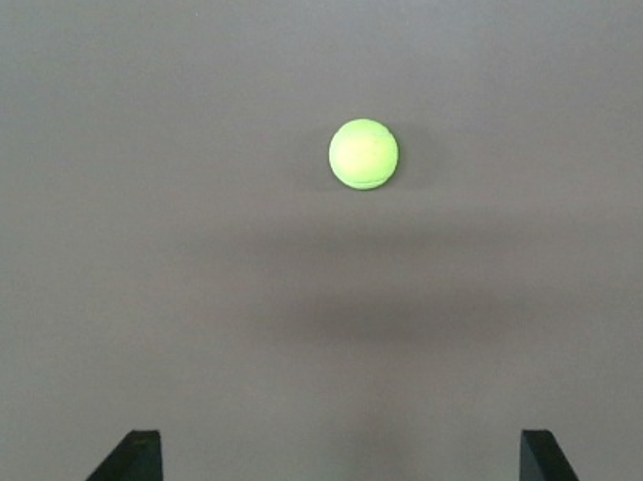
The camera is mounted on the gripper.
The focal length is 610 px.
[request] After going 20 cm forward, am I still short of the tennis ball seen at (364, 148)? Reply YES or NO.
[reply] YES
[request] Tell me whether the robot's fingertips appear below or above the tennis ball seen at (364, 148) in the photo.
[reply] below
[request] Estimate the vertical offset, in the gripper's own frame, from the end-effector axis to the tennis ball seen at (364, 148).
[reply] 8.4 cm up
